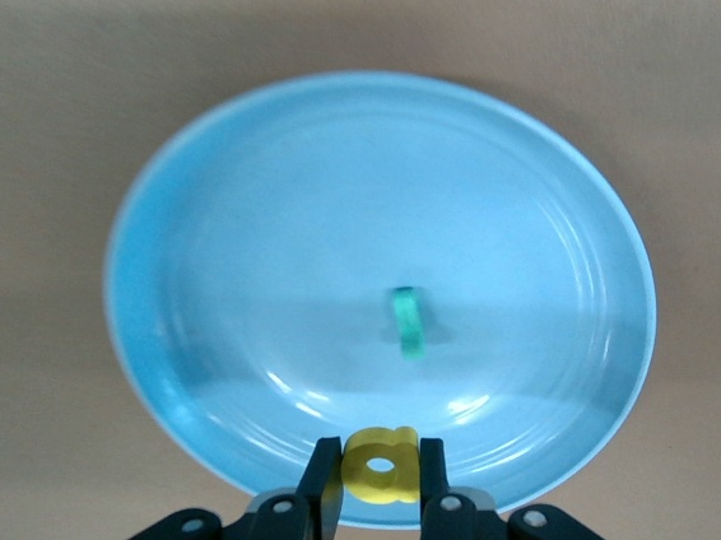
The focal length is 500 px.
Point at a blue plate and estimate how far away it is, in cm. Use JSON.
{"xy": [321, 192], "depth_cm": 17.6}
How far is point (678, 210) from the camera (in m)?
0.179
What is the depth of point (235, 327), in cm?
20.5
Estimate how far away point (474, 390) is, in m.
0.216
